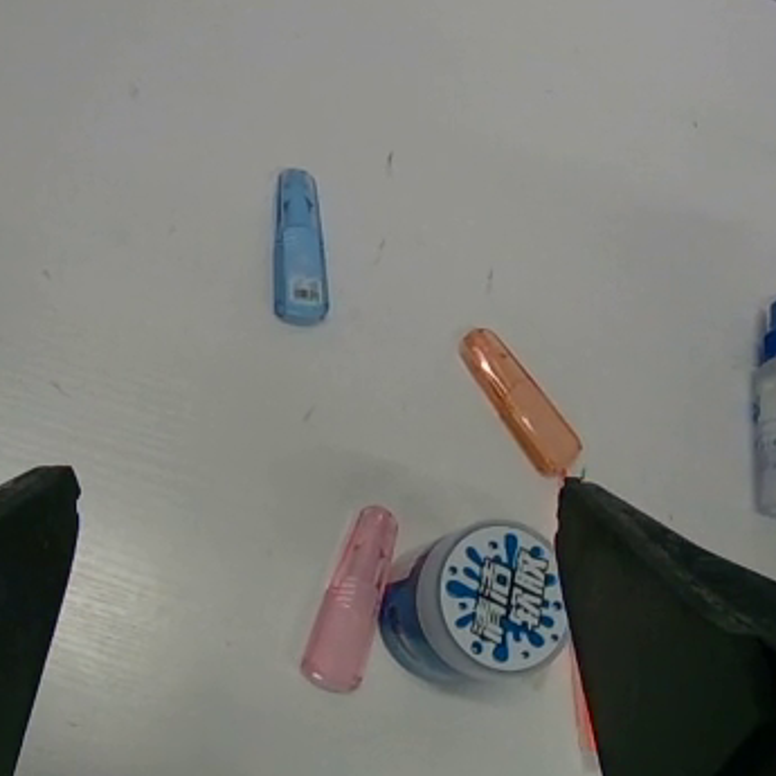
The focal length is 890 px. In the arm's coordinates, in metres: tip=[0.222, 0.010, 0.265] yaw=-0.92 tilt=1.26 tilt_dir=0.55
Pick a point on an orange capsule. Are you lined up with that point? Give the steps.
Orange capsule: at (538, 426)
Where the gripper would land if it went straight down: (152, 636)
Error right in the image ≈ 0.183 m
Error up in the image ≈ 0.110 m
Image right, in the arm's axes = (cos(yaw), sin(yaw)) = (cos(-0.92), sin(-0.92)) = (0.606, -0.796)
Image up, in the arm's axes = (-sin(yaw), cos(yaw)) = (0.796, 0.606)
Move = error right × image right + error up × image up = 0.183 × (0.606, -0.796) + 0.110 × (0.796, 0.606) = (0.198, -0.079) m
Target = tip + move = (0.222, 0.010) + (0.198, -0.079) = (0.420, -0.069) m
Length of the move = √(0.198² + (-0.079)²) = 0.213 m
Lined up (within 0.02 m)? 0.213 ≥ 0.02, so no
